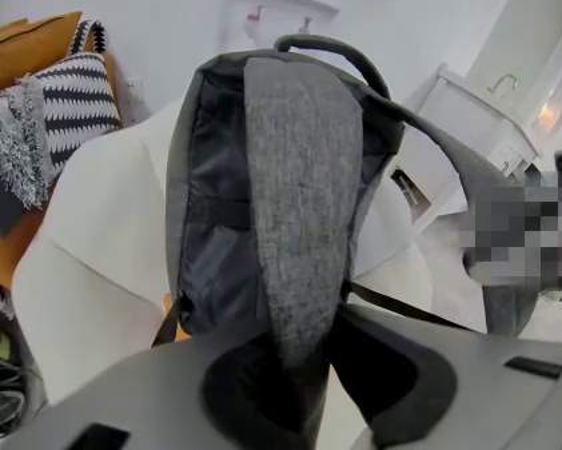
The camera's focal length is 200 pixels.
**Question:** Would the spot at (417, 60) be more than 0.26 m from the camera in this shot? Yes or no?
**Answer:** Yes

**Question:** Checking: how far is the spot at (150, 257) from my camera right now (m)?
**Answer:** 0.365 m

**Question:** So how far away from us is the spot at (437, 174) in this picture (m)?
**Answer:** 0.817 m

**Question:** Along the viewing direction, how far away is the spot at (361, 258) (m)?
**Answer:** 0.467 m

